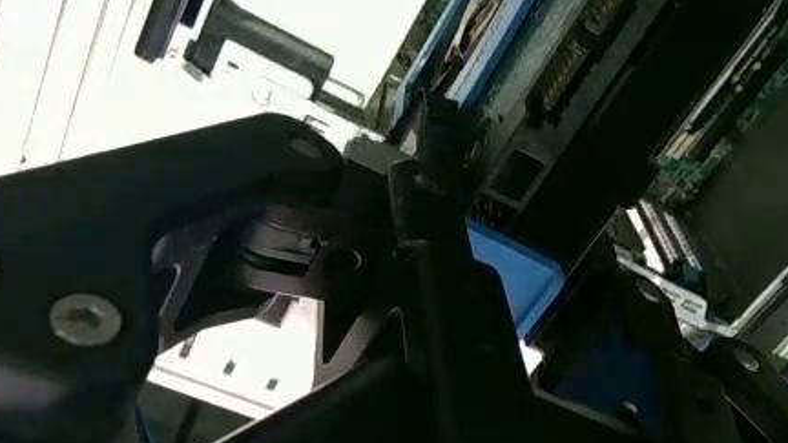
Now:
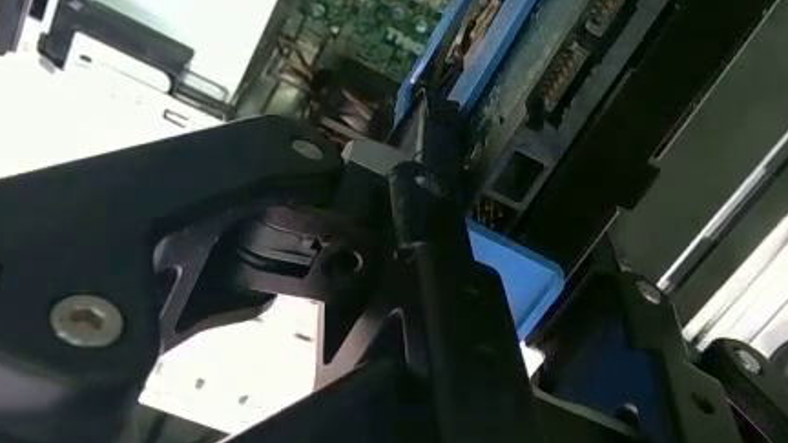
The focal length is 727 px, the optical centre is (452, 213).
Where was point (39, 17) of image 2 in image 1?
[189, 24]
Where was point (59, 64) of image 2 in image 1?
[206, 71]
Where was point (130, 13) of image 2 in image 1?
[275, 21]
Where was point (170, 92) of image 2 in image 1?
[311, 98]
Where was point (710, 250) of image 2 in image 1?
out of view
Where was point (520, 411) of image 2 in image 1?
on the gripper
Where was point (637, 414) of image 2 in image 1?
on the gripper
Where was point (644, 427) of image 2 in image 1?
on the gripper
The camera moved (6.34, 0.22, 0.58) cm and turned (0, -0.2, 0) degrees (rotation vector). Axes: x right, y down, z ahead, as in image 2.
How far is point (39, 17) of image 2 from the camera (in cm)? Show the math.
In image 1: (189, 24)
Lens distortion: small
Corrected for the turn = (189, 24) rotated by (0, 0.2, 0) degrees = (192, 24)
Disparity in x = 192 - 39 = 153 px
Pixels from centre = 192 - 452 = -260 px
Depth = (focal length * move right - pixels from centre * move ahead) / disparity = (727 * 6.34 - (-260) * 0.58) / 153 = (4609.18 - (-150.8)) / 153 = 4759.98 / 153 = 31.1 cm
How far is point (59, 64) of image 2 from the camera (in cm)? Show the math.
In image 1: (206, 71)
Lens distortion: small
Corrected for the turn = (206, 71) rotated by (0, 0.2, 0) degrees = (209, 71)
Disparity in x = 209 - 59 = 150 px
Pixels from centre = 209 - 452 = -243 px
Depth = (focal length * move right - pixels from centre * move ahead) / disparity = (727 * 6.34 - (-243) * 0.58) / 150 = (4609.18 - (-140.94)) / 150 = 4750.12 / 150 = 31.7 cm
